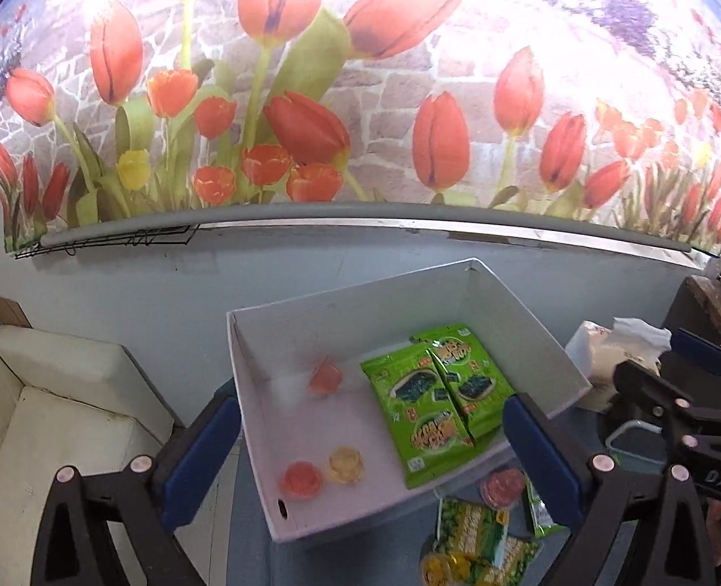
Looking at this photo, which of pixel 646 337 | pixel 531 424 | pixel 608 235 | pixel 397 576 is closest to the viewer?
pixel 531 424

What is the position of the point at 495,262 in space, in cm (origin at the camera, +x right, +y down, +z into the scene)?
(19.0, -4.4, 42.1)

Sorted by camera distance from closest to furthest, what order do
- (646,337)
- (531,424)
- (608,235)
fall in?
(531,424) < (646,337) < (608,235)

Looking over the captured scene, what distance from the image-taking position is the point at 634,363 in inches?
4.58

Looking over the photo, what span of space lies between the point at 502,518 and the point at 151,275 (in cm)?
56.6

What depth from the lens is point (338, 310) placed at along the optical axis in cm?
32.9

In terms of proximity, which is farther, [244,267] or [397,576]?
[244,267]

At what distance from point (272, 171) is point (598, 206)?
15.42 inches

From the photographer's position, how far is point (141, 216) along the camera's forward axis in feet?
0.993

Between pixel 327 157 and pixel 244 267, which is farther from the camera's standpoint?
pixel 244 267

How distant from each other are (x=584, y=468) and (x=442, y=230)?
362 millimetres

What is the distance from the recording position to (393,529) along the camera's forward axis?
24.0 cm

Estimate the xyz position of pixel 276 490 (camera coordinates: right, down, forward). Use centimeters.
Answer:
(-7.3, 16.5, 22.6)

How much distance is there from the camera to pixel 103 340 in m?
0.529

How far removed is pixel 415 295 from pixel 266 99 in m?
0.261

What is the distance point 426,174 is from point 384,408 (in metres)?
0.243

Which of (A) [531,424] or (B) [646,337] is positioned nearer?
(A) [531,424]

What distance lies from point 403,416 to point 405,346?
4.19 inches

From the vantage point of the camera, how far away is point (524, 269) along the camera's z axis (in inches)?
16.76

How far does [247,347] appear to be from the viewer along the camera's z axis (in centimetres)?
31.6

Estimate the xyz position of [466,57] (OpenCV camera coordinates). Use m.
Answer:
(0.095, -0.219, 0.225)

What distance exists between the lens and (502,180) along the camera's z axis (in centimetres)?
30.3

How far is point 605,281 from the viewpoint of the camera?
43.8 cm
